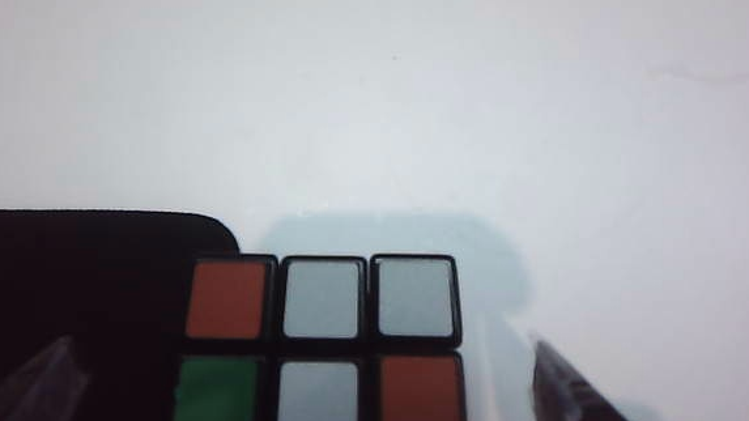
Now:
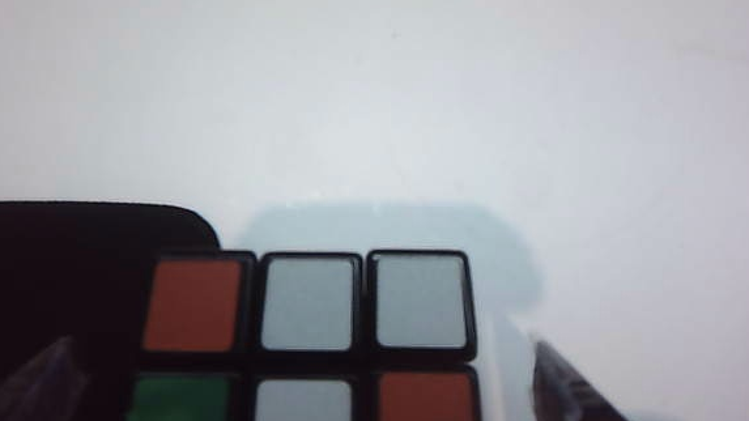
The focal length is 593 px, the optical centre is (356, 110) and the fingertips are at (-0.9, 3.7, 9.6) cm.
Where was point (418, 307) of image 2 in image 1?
[413, 303]
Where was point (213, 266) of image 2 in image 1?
[243, 267]
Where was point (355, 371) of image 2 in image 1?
[361, 355]
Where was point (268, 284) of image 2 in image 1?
[288, 282]
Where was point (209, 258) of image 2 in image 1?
[239, 260]
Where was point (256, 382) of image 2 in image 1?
[280, 364]
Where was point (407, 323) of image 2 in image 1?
[404, 315]
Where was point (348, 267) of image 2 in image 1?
[355, 268]
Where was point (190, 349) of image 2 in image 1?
[225, 336]
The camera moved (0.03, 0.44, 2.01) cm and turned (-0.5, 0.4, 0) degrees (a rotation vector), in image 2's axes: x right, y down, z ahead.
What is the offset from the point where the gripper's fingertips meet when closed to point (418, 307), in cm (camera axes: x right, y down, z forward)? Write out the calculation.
Match in image 1: (413, 303)
Lens distortion: small
Corrected for the turn = (413, 303) rotated by (0.5, -0.4, 0) degrees = (409, 297)
Parallax in y = 297 - 307 = -10 px
Pixels from centre = 297 - 110 = 187 px
Depth = (focal length * move down - pixels from centre * move ahead) / parallax = (593 * 0.44 - 187 * 2.01) / (-10) = (260.92 - 375.87) / (-10) = -114.95 / (-10) = 11.5 cm
Right of the camera = (x - centre x) * depth / focal length = (418 - 356) * 11.5 / 593 = 1.2 cm
Down from the camera = (y - centre y) * depth / focal length = (307 - 110) * 11.5 / 593 = 3.8 cm
From the fingertips = (right, down, depth) - fingertips = (1.2, 3.8, 11.5) - (-0.9, 3.7, 9.6) = (2.1, 0.1, 1.9) cm
Between the fingers? no
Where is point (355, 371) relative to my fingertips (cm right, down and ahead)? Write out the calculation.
Match in image 1: (361, 355)
Lens distortion: small
Corrected for the turn = (361, 355) rotated by (0.5, -0.4, 0) degrees = (357, 349)
Parallax in y = 349 - 371 = -22 px
Pixels from centre = 349 - 110 = 239 px
Depth = (focal length * move down - pixels from centre * move ahead) / parallax = (593 * 0.44 - 239 * 2.01) / (-22) = (260.92 - 480.39) / (-22) = -219.47 / (-22) = 10.0 cm
Right of the camera = (x - centre x) * depth / focal length = (355 - 356) * 10.0 / 593 = 0.0 cm
Down from the camera = (y - centre y) * depth / focal length = (371 - 110) * 10.0 / 593 = 4.4 cm
From the fingertips = (right, down, depth) - fingertips = (0.0, 4.4, 10.0) - (-0.9, 3.7, 9.6) = (0.9, 0.7, 0.4) cm
Between the fingers? yes
